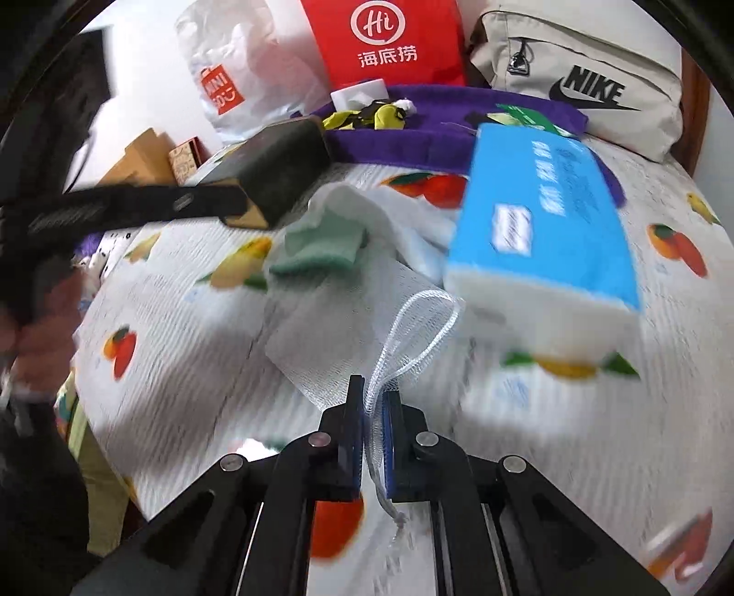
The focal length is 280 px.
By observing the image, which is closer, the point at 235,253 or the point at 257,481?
the point at 257,481

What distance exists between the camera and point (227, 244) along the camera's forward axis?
243mm

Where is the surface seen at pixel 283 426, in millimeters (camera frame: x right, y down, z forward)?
(-47, 61, 135)

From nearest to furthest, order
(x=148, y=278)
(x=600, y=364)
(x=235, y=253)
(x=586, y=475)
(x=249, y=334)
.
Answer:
(x=586, y=475), (x=600, y=364), (x=249, y=334), (x=235, y=253), (x=148, y=278)

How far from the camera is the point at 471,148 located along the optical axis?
19.8cm

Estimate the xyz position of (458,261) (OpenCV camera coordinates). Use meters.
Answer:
(0.032, -0.019, 0.102)

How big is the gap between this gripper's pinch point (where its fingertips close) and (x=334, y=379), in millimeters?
26

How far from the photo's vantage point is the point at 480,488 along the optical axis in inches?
2.48

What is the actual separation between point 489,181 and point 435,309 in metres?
0.073

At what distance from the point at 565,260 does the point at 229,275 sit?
0.757ft

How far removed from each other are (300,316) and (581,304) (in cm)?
15.1

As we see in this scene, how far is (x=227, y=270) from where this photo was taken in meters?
0.219

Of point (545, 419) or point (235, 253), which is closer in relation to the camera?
point (545, 419)

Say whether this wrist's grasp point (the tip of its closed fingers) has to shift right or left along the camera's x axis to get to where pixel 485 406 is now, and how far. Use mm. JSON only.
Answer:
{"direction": "right", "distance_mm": 52}

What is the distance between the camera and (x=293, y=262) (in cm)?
18.7

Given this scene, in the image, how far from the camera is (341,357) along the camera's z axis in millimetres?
151

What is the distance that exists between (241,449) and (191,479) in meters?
0.047

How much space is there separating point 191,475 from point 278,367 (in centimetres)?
9.4

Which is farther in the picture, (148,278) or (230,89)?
(230,89)

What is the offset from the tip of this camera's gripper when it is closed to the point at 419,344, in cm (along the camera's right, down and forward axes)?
(2.3, -2.0, 1.2)

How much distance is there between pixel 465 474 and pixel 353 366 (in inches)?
3.62

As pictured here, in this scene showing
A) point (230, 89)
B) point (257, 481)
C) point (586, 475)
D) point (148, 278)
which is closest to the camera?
point (257, 481)

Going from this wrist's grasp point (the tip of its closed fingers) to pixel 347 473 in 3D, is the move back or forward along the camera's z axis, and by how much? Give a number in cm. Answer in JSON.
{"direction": "back", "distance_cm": 6.1}

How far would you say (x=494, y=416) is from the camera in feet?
0.383

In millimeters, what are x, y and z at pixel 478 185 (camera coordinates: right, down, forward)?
(53, -63, 124)

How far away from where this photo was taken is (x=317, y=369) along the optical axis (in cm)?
15.0

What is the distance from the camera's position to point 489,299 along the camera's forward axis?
10.7 centimetres
